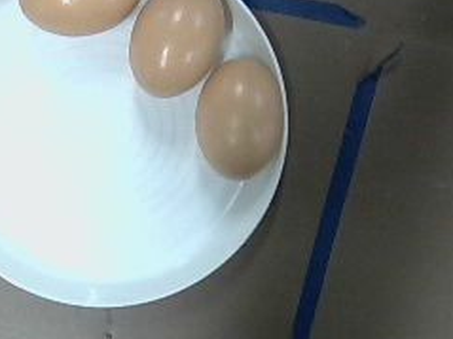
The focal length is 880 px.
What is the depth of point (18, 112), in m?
0.44
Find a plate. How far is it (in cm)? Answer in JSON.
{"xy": [71, 177], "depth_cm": 45.0}
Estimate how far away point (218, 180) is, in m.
0.45
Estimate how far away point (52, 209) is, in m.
0.45
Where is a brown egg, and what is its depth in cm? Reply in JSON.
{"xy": [181, 21], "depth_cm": 39.5}
